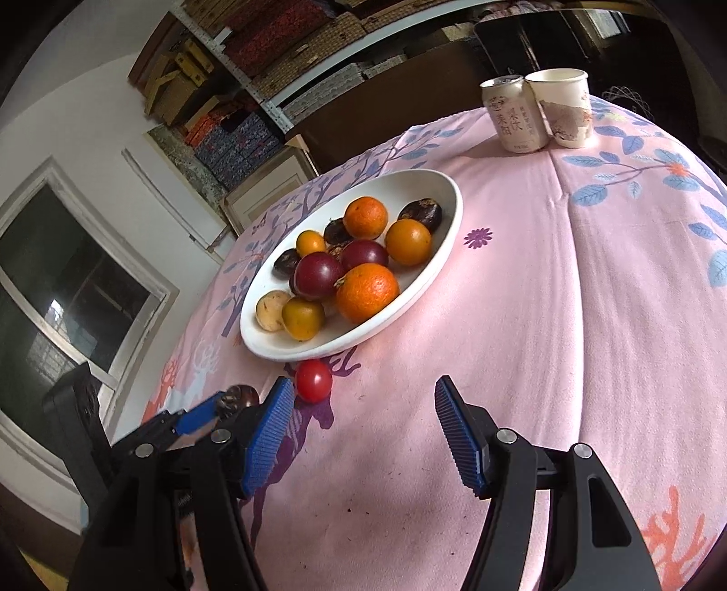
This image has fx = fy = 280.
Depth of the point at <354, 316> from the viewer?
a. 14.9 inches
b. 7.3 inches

b.

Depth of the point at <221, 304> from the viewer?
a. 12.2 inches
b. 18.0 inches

b.

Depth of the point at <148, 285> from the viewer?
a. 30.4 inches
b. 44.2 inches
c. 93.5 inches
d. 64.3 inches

b.

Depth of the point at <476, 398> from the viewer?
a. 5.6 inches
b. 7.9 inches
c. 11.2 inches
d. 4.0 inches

a.

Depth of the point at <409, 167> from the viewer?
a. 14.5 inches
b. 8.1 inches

a.

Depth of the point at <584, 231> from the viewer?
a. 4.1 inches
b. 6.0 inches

b.

